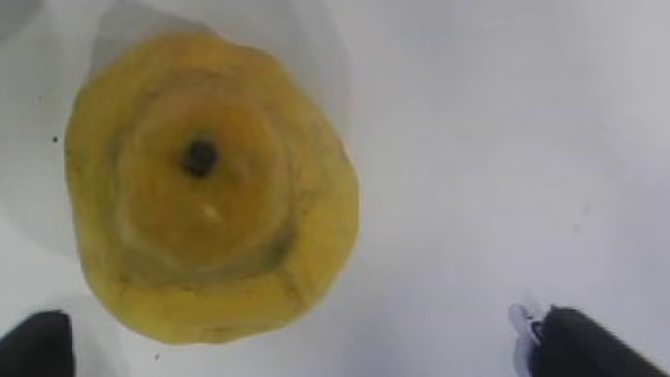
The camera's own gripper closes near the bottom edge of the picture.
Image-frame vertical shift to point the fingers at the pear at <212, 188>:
up
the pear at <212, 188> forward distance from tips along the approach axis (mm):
24
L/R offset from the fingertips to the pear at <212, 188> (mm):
left 16
